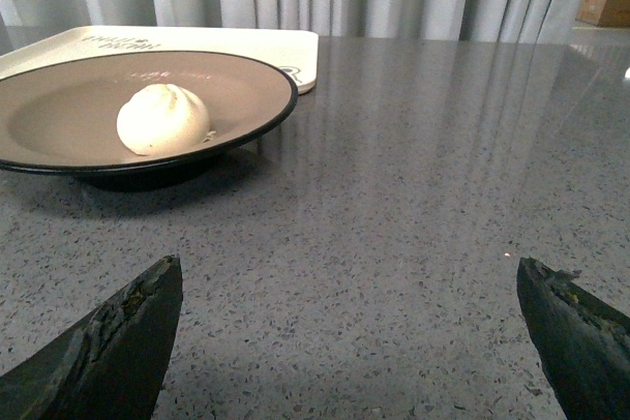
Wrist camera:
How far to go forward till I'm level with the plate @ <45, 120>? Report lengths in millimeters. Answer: 197 mm or so.
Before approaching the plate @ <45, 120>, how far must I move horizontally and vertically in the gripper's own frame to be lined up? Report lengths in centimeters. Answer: The gripper should go 19.6 cm to the left and 4.2 cm down.
